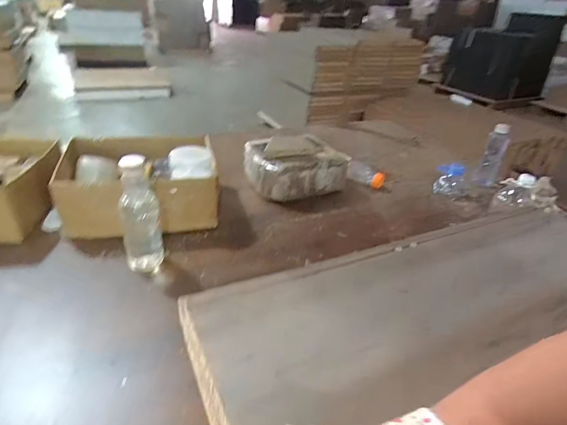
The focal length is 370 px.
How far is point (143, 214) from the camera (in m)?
0.63
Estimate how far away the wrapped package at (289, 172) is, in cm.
98.7
